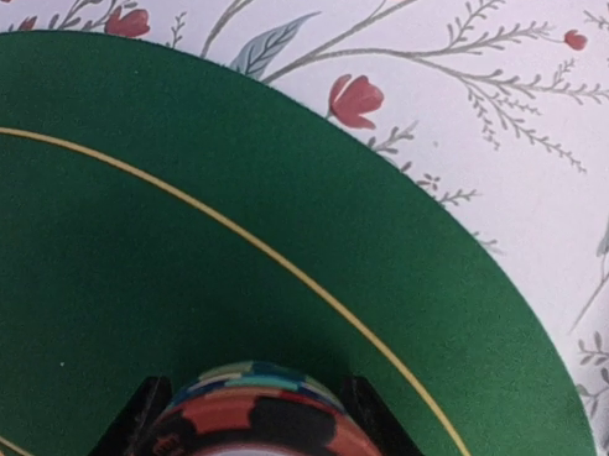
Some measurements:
<question>Tell me which way, left or right, the TCP should go for the floral cloth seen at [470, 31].</question>
<answer>right</answer>
<question>Along the approach vector, what's the offset from the TCP to the floral cloth? Roughly is fine. Don't use digits.</question>
<answer>two inches</answer>
<question>In the gripper's camera frame: up or down to point at the floral cloth?</question>
<answer>up</answer>
